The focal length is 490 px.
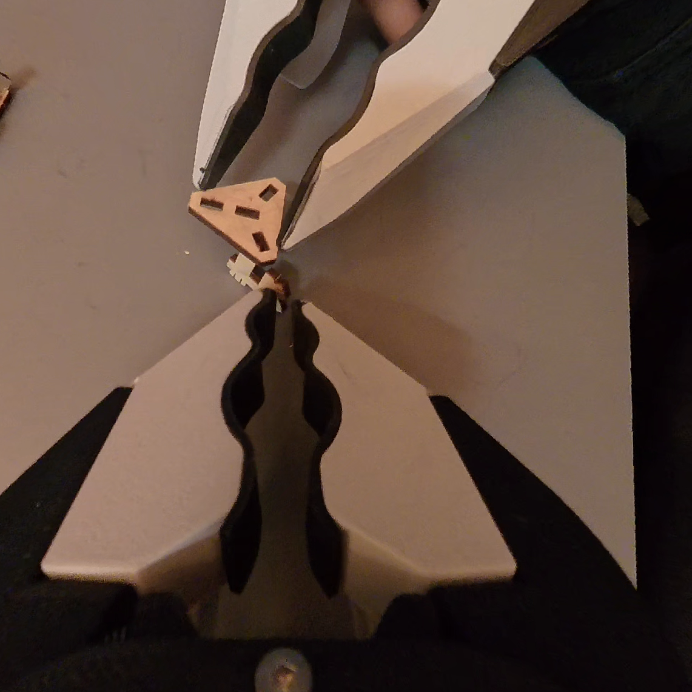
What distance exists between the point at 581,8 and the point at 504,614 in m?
0.125

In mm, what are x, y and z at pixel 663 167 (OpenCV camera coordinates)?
(156, -90, 265)

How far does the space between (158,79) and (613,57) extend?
0.197 m

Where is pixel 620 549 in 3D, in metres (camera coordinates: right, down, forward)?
(0.097, 0.073, 0.189)

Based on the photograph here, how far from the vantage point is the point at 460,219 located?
0.204 meters

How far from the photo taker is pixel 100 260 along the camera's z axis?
14.2cm

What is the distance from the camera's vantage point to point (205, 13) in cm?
18.3

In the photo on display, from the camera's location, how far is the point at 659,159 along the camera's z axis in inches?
10.33

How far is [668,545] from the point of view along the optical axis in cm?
19.2

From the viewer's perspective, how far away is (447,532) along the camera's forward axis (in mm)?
72

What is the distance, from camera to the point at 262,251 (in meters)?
0.138

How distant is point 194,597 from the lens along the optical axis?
6.8 cm

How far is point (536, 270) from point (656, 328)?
69mm

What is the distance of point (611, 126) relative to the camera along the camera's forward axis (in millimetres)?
258

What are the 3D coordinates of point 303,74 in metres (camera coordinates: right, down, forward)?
(-0.016, -0.092, 0.164)
